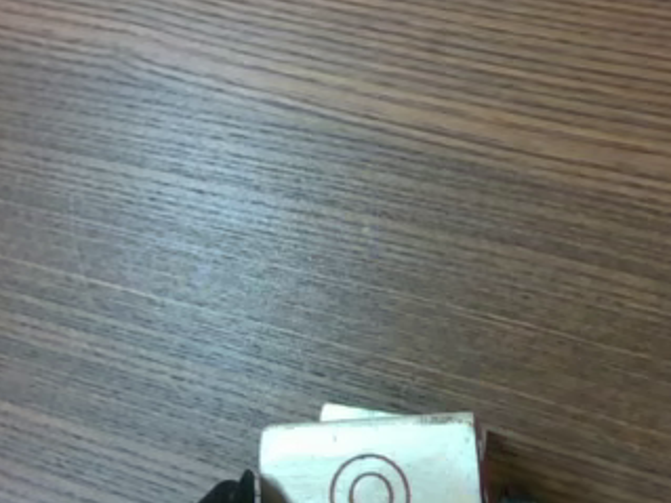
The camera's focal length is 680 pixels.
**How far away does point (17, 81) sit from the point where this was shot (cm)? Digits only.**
20.3

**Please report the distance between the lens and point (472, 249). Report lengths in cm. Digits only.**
15.9

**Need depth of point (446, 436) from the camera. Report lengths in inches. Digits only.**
3.5

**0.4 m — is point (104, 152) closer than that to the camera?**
yes

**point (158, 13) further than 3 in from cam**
yes

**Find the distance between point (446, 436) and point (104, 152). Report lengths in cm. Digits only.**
13.8

